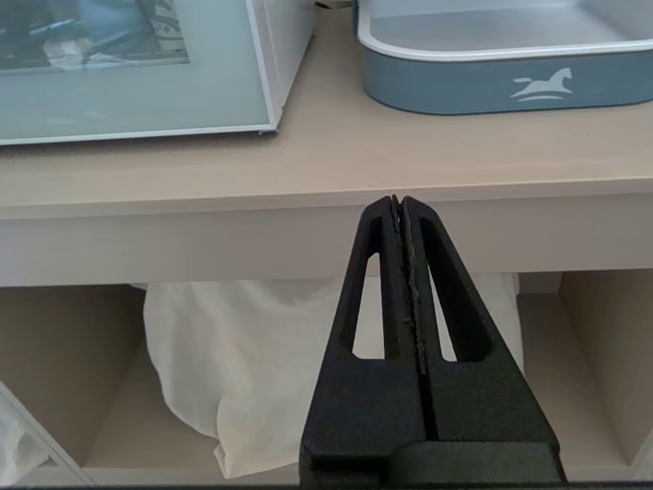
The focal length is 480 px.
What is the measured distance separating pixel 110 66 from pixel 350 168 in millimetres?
220

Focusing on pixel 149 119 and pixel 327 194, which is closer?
pixel 327 194

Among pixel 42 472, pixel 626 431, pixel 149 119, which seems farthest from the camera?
pixel 42 472

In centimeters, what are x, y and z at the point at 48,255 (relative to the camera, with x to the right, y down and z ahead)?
(-25.2, 1.0, 45.3)

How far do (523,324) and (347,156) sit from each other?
23.04 inches

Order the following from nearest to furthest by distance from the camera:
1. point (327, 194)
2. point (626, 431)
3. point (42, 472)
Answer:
point (327, 194)
point (626, 431)
point (42, 472)

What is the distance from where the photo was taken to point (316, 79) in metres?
0.55

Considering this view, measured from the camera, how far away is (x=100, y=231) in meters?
0.43

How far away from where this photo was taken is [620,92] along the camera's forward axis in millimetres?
426

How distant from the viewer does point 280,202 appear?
1.267 ft

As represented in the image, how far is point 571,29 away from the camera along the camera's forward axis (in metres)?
0.59

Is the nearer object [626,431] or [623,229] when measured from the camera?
[623,229]

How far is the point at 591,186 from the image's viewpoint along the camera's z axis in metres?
0.35

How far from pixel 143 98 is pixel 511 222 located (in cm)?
33.2

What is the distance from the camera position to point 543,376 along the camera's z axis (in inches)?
29.96

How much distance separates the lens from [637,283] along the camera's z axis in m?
0.61

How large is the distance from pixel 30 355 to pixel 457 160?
60.5cm

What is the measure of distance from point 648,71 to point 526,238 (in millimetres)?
200

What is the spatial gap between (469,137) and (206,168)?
234 millimetres

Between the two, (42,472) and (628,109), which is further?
(42,472)

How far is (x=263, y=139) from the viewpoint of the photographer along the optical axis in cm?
45.2

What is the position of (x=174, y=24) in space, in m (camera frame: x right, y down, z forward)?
(-0.120, -0.176, 0.387)

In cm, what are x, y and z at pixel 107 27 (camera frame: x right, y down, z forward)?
(-17.5, -17.5, 39.4)
